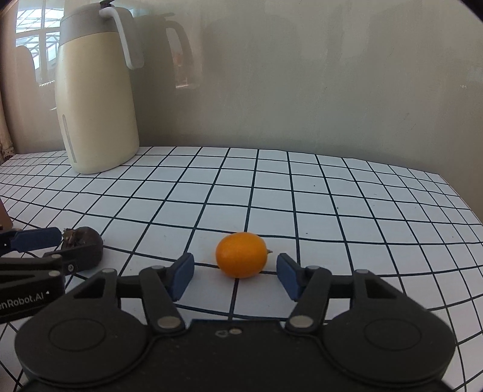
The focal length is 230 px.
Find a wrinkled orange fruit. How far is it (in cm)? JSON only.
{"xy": [240, 252], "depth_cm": 14.7}
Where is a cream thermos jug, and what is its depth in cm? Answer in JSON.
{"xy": [99, 41], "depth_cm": 20.4}
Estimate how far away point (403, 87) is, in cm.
26.6
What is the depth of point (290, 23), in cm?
25.3
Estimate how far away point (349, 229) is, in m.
0.20
